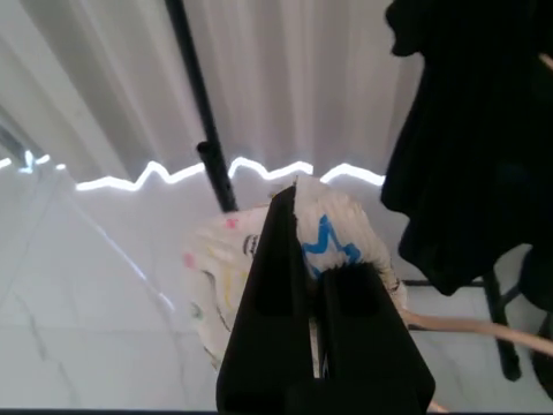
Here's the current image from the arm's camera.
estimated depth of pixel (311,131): 141.2 cm.
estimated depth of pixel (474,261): 72.1 cm.
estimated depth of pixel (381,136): 144.6 cm.
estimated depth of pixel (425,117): 65.5 cm.
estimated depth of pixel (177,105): 131.0 cm.
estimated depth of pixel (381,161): 148.1 cm.
